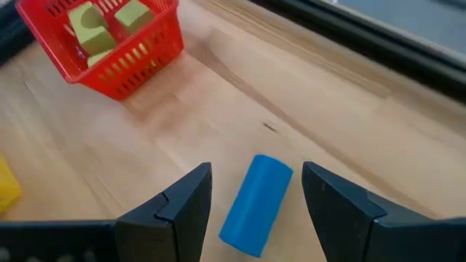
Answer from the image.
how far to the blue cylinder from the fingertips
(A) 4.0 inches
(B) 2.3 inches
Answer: B
